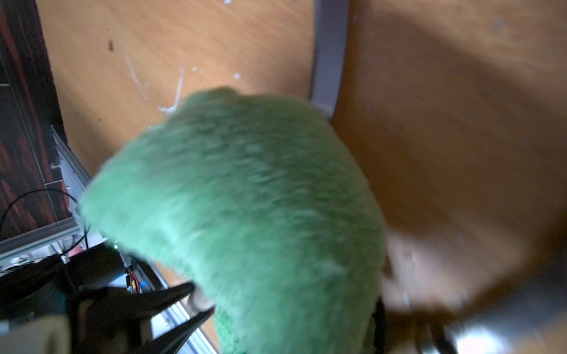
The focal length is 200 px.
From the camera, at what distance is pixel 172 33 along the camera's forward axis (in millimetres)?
142

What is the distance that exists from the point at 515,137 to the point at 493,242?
38 millimetres

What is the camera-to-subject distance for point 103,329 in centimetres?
14.9

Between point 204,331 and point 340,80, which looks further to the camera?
point 204,331

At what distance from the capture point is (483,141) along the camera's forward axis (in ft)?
0.231

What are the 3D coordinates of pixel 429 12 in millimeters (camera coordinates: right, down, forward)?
(50, -53, 69)

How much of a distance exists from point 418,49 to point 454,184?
50 millimetres

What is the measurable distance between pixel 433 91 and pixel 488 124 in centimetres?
2.0

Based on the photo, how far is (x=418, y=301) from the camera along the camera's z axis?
0.099 metres

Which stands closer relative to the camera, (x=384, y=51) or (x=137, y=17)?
(x=384, y=51)

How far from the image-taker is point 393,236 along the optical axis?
0.318 ft

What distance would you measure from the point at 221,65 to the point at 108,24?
156 millimetres

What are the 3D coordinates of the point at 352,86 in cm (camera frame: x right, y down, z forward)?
(2.9, -3.7, 8.8)

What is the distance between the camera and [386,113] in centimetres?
8.4

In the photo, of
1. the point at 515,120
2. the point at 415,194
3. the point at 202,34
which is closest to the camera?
the point at 515,120

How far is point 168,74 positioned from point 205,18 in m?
0.058

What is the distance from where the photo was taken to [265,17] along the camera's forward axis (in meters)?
0.101

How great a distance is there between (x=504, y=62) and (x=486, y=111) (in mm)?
14

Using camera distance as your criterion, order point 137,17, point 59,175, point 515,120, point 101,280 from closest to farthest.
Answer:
1. point 515,120
2. point 137,17
3. point 101,280
4. point 59,175

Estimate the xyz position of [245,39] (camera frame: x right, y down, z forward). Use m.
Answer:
(-0.023, -0.071, 0.111)

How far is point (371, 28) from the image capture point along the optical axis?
0.078m

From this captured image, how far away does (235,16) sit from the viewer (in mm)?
110
